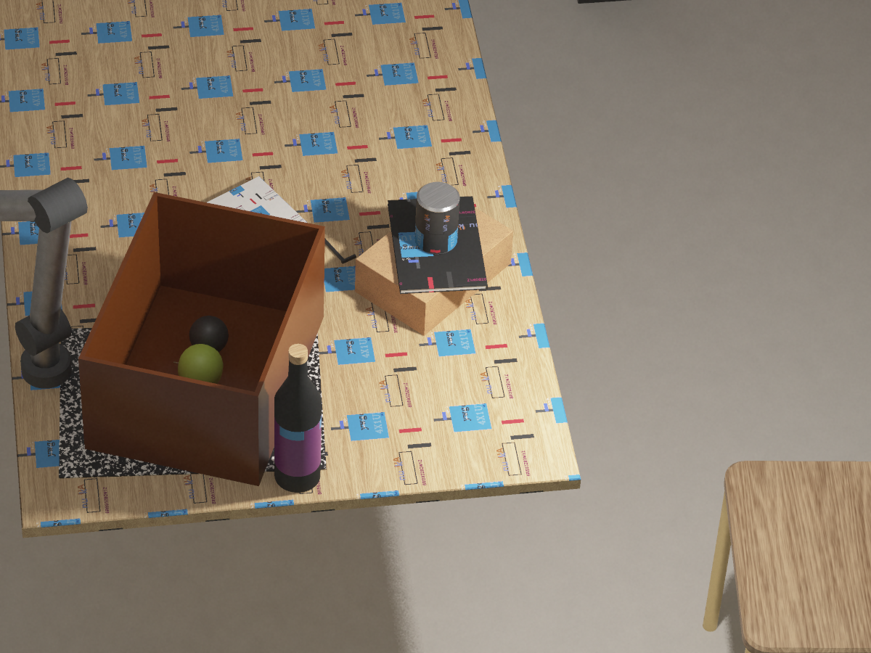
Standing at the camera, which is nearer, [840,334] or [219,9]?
[219,9]

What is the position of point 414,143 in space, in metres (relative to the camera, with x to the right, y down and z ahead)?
(-0.038, -0.336, 5.570)

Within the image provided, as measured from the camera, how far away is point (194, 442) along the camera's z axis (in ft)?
16.23

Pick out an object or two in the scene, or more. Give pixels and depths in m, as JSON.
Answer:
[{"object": "can", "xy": [437, 218], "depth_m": 5.175}, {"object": "hex key", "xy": [337, 253], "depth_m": 5.358}]

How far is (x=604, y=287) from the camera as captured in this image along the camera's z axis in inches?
255.89

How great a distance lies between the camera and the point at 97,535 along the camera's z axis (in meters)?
5.98

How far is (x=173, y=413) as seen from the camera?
193.26 inches

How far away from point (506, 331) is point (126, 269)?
2.230ft

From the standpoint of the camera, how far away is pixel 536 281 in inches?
256.06

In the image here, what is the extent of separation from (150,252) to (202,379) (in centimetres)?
25.5

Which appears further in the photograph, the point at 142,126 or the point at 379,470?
the point at 142,126

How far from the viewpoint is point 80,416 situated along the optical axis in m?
5.08

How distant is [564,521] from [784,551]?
72.7cm

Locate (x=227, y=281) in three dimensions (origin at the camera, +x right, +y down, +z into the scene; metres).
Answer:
(-0.359, -0.078, 5.240)

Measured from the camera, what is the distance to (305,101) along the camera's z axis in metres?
5.64

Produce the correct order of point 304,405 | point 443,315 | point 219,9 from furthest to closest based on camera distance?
point 219,9 → point 443,315 → point 304,405

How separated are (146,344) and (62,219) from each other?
1.606 ft

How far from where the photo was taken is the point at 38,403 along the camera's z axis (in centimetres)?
509.7
